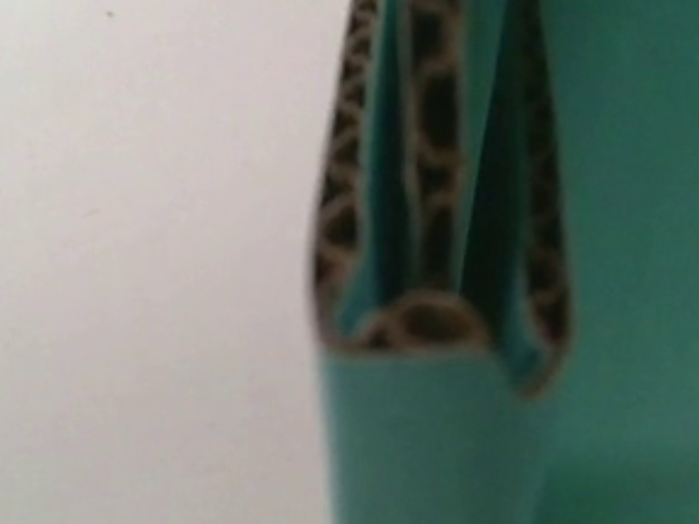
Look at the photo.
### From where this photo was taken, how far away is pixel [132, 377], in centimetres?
Depth: 25.8 cm.

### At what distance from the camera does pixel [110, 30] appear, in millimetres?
Approximately 299 mm.

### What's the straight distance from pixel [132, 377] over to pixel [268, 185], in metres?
Just about 0.063 m.

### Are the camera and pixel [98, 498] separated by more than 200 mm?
Yes.

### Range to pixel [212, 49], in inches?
The depth is 11.2 in.

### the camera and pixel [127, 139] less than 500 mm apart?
Yes.

